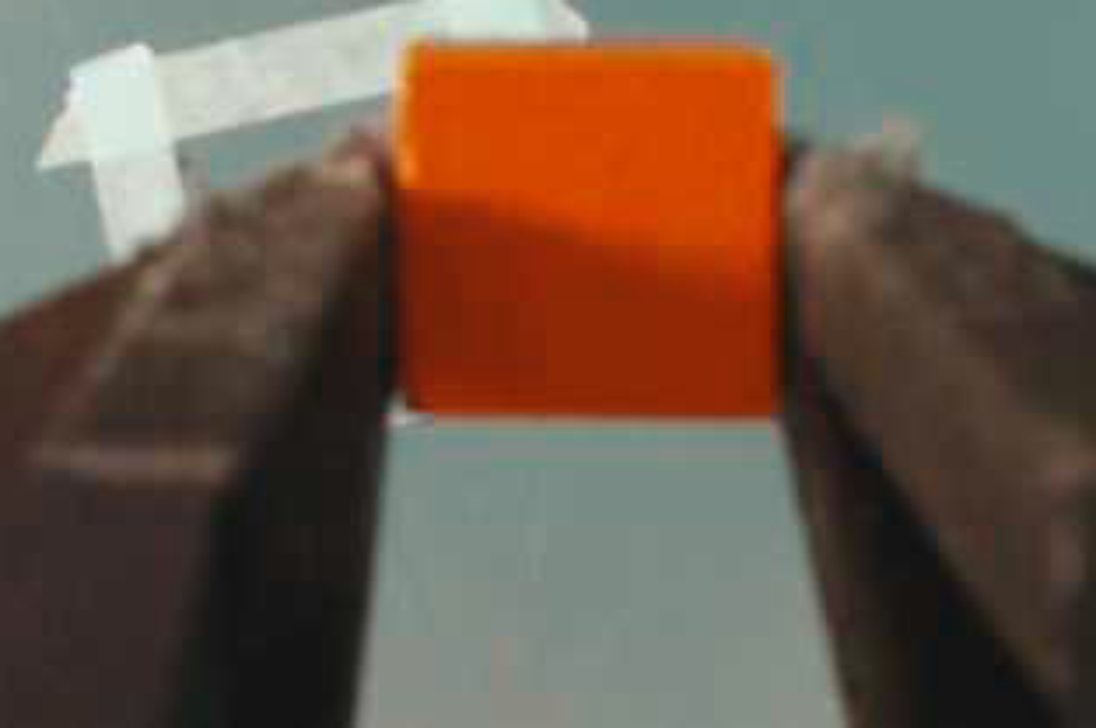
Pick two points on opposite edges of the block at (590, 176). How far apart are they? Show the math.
Real size: about 2.2 cm
Endpoints: (590, 47), (590, 418)
Size in pixels = 418 - 47 = 371 px
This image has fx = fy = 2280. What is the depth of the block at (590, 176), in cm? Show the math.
Distance from the camera = focal length * real size / size in pixels = 2280 * 2.2 / 371 = 13.5 cm
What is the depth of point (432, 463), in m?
0.27
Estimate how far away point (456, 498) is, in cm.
26.7
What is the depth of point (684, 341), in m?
0.14
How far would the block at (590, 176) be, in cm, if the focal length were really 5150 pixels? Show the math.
Distance from the camera = focal length * real size / size in pixels = 5150 * 2.2 / 371 = 30.5 cm
